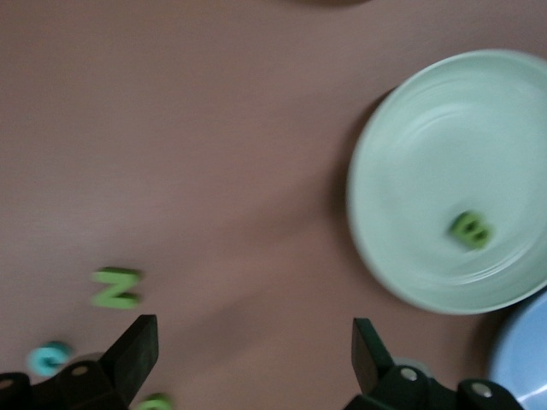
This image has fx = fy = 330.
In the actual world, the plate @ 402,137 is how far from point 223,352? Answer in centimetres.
About 22.9 centimetres.
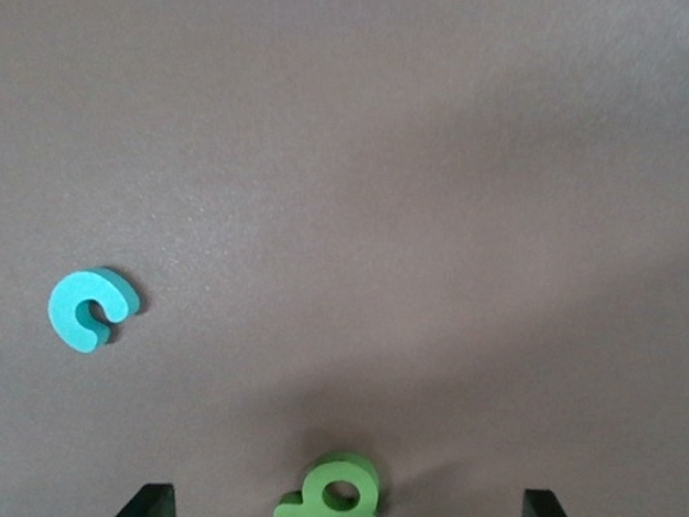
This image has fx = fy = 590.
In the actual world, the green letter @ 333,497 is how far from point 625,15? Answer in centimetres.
About 16.8 centimetres.
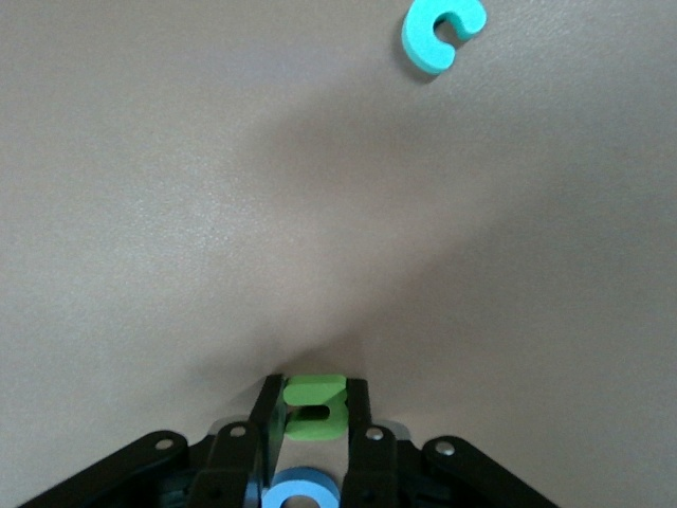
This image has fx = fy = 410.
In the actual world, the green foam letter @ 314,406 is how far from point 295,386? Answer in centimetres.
About 1.5 centimetres.
